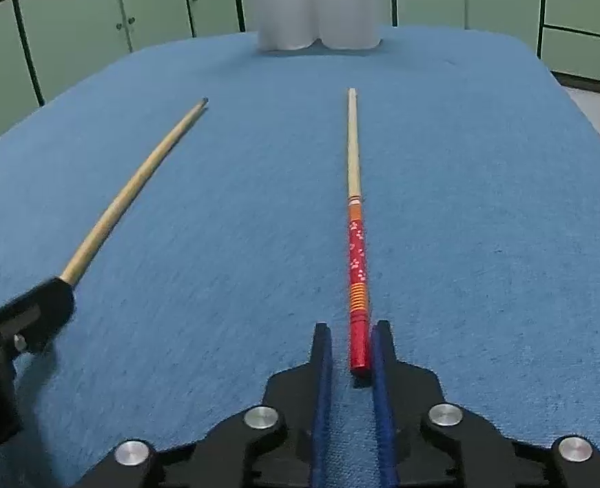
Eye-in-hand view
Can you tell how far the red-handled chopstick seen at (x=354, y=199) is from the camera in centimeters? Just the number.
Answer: 19.0
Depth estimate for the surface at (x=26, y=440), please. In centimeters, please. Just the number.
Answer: 11.3
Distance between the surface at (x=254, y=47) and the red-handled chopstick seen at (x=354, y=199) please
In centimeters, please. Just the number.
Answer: 37.5
